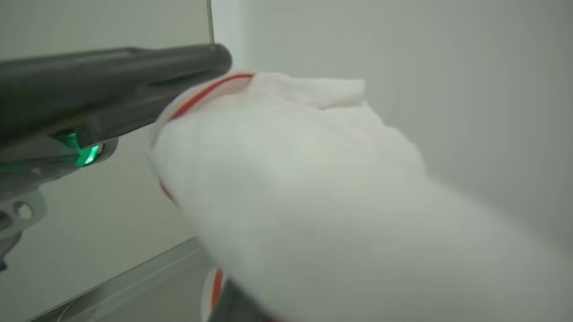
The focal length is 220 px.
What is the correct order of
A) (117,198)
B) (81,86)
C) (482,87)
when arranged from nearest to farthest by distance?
1. (81,86)
2. (482,87)
3. (117,198)

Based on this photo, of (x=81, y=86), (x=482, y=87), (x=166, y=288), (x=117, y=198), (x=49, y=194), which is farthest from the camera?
(x=166, y=288)

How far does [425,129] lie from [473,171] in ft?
0.46

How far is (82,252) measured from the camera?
571mm

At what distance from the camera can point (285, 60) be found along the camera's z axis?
2.347 ft

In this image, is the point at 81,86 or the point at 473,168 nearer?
the point at 81,86

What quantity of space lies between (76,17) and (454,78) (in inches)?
33.16

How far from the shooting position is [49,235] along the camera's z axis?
1.702 ft

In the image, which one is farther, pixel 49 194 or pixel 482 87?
pixel 49 194

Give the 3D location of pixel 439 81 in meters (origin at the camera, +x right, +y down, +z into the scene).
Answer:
(0.340, -0.214, 0.462)

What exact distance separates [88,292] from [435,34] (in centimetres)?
110.7

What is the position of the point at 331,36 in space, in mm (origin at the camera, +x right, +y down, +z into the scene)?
(130, -395, 589)

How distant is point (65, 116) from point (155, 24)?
2.424 ft

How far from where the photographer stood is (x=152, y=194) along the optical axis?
2.213ft

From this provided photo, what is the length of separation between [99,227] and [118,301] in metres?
0.26

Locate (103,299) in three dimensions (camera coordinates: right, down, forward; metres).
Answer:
(-0.554, 0.369, 0.639)

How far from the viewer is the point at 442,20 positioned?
0.42 metres

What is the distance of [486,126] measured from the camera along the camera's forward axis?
43.0 centimetres

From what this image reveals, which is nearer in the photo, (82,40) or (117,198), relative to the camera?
(82,40)

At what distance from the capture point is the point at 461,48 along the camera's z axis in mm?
418

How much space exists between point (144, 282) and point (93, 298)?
0.14 metres

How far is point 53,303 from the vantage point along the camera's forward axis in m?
0.55

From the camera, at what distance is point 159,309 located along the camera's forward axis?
2.196 feet
